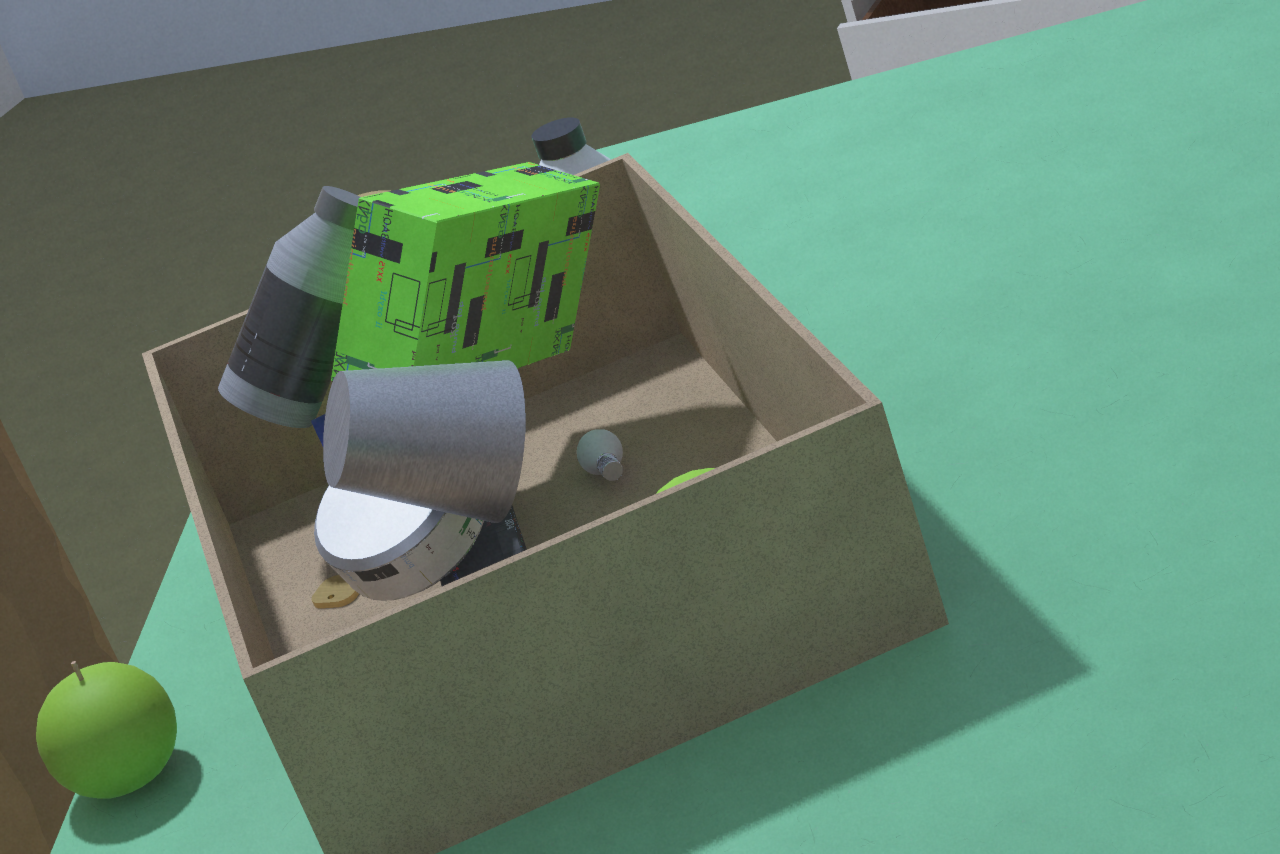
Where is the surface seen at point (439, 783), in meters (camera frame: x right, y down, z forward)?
(-0.088, 0.157, 1.108)

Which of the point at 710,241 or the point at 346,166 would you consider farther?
the point at 346,166

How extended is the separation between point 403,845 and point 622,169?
484 mm

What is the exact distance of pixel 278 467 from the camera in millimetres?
1459

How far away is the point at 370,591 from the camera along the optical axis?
124.3 centimetres

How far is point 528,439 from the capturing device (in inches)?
56.74

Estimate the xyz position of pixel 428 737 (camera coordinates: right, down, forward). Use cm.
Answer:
(-9.2, 13.6, 109.8)

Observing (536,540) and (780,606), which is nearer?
(780,606)

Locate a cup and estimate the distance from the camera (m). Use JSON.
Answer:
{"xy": [429, 436], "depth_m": 1.162}

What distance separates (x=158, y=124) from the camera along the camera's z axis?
4.840 m

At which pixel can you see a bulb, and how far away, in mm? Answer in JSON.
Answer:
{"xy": [601, 454], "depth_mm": 1357}

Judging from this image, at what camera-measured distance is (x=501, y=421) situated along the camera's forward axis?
3.836ft

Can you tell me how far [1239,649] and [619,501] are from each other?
386mm

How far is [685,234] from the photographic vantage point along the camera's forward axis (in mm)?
1355

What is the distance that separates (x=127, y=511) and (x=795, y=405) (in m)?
2.247

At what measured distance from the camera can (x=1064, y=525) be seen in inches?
47.07

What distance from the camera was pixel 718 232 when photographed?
1621mm

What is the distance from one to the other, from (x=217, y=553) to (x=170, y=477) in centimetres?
227.8

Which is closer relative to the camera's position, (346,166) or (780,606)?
(780,606)
